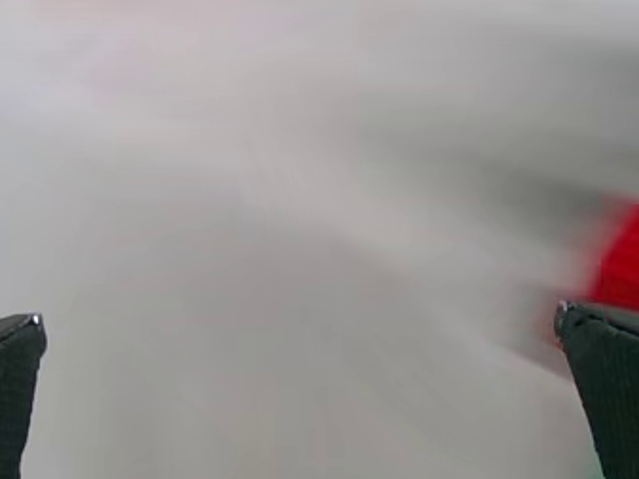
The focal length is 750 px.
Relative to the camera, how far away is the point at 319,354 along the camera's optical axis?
226mm

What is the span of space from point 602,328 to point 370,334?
140 millimetres

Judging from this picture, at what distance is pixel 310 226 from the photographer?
0.881 feet

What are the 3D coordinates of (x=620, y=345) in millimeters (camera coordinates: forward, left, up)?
(91, -35, -13)

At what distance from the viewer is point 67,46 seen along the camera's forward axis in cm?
37.1

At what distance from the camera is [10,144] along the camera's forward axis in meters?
0.30

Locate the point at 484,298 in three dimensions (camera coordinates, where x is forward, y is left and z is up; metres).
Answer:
(0.245, -0.052, -0.019)

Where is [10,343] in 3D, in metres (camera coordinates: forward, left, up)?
(0.086, 0.037, -0.013)

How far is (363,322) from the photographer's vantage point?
236 millimetres

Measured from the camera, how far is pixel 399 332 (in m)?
0.23

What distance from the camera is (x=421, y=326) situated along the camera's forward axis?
23.5 cm

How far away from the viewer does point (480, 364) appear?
0.740 ft

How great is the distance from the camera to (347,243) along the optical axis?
26.2cm

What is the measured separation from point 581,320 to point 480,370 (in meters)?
0.13
